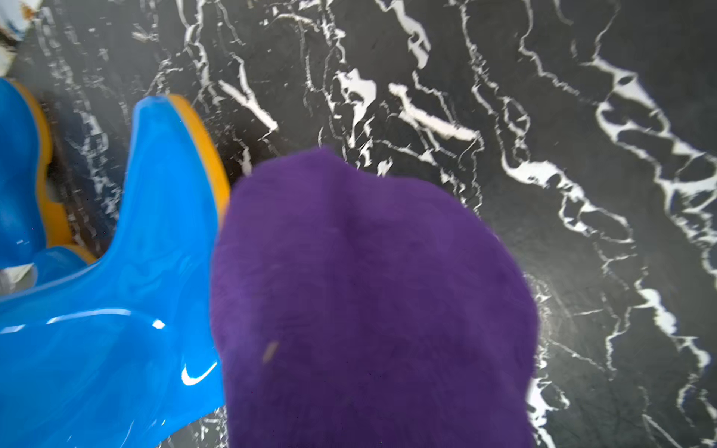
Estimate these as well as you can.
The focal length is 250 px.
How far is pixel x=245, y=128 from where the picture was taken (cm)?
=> 25.0
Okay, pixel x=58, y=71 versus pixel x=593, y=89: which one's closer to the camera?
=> pixel x=593, y=89
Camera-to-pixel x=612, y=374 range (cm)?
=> 16.8
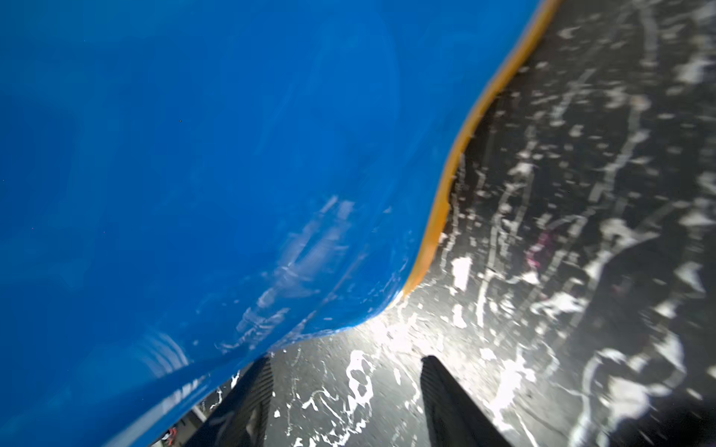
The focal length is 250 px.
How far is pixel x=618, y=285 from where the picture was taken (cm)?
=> 12.8
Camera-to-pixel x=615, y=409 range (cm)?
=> 13.1
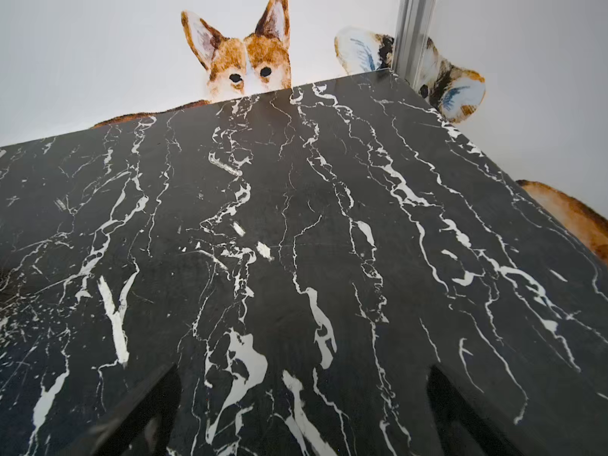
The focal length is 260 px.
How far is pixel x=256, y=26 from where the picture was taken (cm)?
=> 35.3
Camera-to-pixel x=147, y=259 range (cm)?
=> 22.1
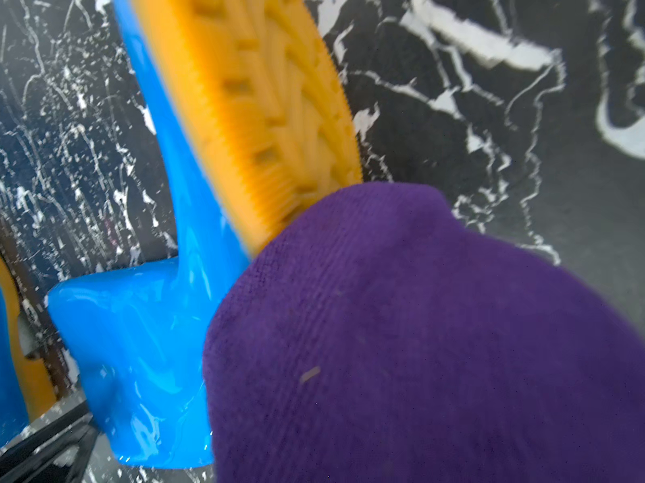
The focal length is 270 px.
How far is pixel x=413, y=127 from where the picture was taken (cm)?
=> 12.9
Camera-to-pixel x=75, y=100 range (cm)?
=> 18.7
